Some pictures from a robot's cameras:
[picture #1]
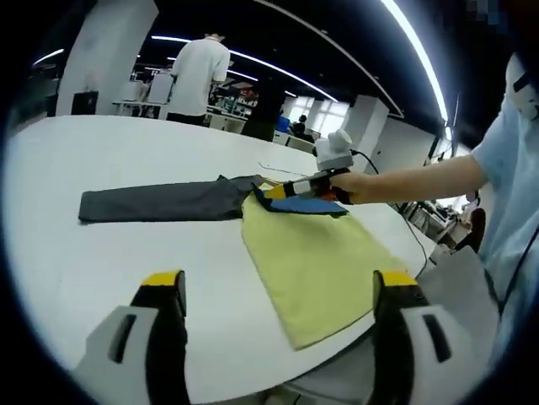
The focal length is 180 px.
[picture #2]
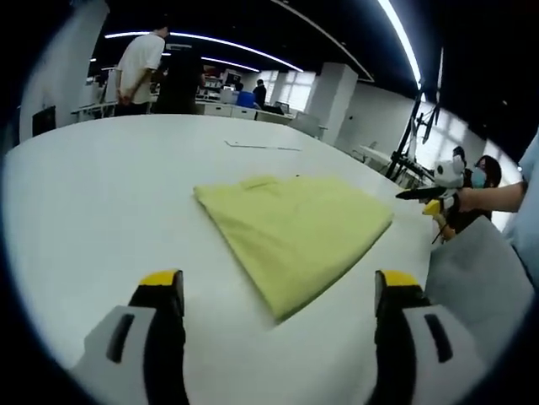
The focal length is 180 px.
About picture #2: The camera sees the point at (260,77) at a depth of 611.6cm.
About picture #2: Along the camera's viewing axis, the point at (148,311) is 5.3cm out.
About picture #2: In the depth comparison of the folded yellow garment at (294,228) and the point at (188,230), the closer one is the point at (188,230).
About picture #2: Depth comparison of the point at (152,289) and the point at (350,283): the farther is the point at (350,283).
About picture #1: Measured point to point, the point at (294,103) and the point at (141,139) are 672.7cm apart.
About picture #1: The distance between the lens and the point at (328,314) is 18.6cm.
